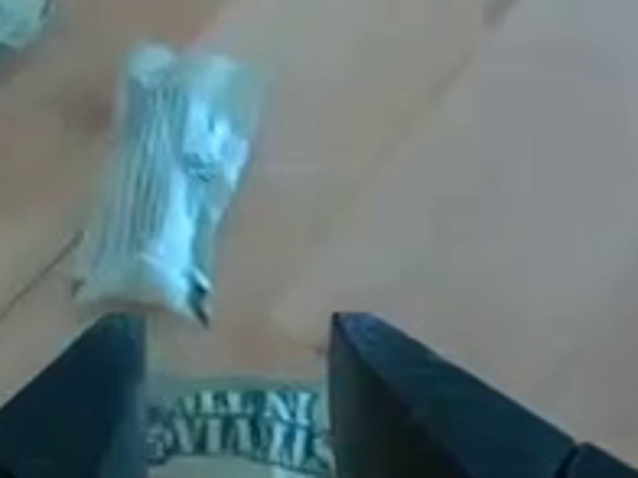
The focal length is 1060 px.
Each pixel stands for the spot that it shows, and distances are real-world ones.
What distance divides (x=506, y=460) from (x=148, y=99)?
0.404 feet

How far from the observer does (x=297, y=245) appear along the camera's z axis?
7.10 inches

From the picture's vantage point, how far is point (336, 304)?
6.86 inches

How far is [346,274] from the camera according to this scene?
178 millimetres

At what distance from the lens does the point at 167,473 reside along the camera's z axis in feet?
0.495

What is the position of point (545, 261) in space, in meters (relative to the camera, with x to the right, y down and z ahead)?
(0.036, 0.003, 0.181)

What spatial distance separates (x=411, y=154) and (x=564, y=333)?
4.1cm

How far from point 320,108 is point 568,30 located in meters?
0.052

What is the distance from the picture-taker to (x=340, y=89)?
0.657 ft

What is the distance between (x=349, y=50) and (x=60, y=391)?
0.441ft

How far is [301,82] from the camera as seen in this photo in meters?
0.201

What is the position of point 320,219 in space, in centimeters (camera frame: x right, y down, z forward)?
(0.0, -0.3, 18.4)

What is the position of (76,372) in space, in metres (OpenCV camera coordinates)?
(-0.021, 0.011, 0.088)

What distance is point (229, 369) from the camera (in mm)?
167

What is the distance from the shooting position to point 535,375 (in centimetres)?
16.9

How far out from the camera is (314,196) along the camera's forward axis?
186 millimetres

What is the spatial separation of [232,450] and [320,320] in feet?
0.102
